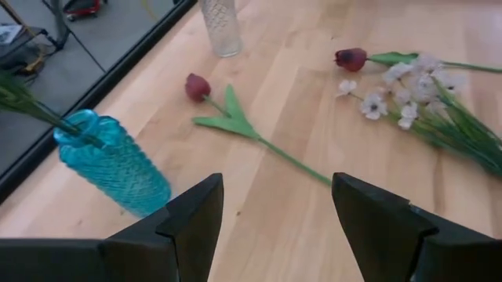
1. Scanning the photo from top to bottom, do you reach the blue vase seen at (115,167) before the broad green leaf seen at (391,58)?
no
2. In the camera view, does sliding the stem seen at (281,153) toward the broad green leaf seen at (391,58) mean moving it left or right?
right
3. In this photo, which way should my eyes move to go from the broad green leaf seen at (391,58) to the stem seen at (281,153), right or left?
left
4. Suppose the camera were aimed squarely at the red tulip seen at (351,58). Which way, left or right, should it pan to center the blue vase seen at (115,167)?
left
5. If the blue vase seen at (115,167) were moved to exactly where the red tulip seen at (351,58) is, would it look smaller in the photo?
yes
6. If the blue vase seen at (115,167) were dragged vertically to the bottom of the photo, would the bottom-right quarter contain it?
no
